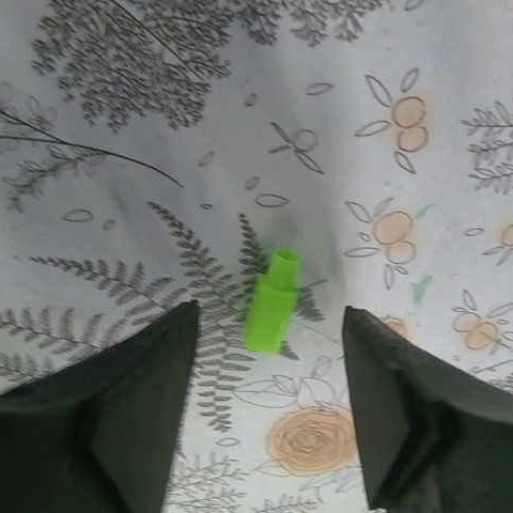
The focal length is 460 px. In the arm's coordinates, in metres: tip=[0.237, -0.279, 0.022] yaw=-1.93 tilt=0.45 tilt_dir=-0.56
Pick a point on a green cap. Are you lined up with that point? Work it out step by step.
Green cap: at (273, 305)
Spot straight below the gripper: (265, 311)
Offset right in the image ≈ 0.002 m
Offset up in the image ≈ 0.003 m
Image right, in the arm's axes = (cos(yaw), sin(yaw)) = (cos(-1.93), sin(-1.93)) = (-0.352, -0.936)
Image up, in the arm's axes = (-sin(yaw), cos(yaw)) = (0.936, -0.352)
Move = offset right × image right + offset up × image up = 0.002 × (-0.352, -0.936) + 0.003 × (0.936, -0.352) = (0.002, -0.003) m
Target = tip + move = (0.237, -0.279) + (0.002, -0.003) = (0.239, -0.282) m
Distance to move = √(0.002² + (-0.003)²) = 0.004 m
Lined up (within 0.02 m)? 0.004 < 0.02, so yes
